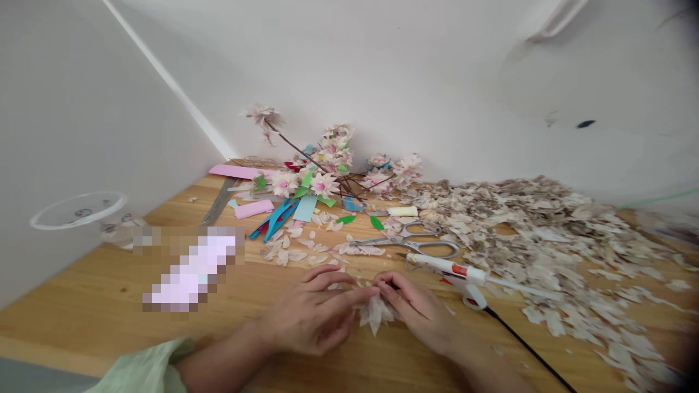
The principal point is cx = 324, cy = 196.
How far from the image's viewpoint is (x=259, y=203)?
41.9 cm

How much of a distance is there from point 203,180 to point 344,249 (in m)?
0.451

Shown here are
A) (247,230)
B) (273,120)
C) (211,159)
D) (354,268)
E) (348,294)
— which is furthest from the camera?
(211,159)

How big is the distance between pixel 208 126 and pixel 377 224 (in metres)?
0.621

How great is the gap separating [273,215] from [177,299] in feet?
0.719

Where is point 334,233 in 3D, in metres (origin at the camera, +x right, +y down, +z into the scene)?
(0.022, 0.106, 0.371)

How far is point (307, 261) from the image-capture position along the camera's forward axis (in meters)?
0.313

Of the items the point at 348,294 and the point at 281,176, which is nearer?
the point at 348,294

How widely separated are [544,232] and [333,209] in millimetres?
513

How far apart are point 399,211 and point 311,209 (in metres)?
0.214

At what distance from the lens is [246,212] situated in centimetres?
39.7

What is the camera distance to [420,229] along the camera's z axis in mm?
403

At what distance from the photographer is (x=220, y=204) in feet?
1.370

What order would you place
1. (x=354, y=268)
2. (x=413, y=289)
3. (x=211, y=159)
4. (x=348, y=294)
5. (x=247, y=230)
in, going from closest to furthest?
1. (x=348, y=294)
2. (x=413, y=289)
3. (x=354, y=268)
4. (x=247, y=230)
5. (x=211, y=159)

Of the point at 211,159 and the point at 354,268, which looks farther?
the point at 211,159

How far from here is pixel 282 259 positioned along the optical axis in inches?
12.26

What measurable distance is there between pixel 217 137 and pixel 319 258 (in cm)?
56.4

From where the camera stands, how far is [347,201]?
44.1 centimetres

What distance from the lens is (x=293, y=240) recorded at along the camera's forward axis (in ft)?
1.148

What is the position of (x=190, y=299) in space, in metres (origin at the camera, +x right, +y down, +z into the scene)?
(-0.211, 0.216, 0.274)

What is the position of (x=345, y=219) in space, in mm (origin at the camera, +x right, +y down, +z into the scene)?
(50, 72, 405)

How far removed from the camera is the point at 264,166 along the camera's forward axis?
0.557 m
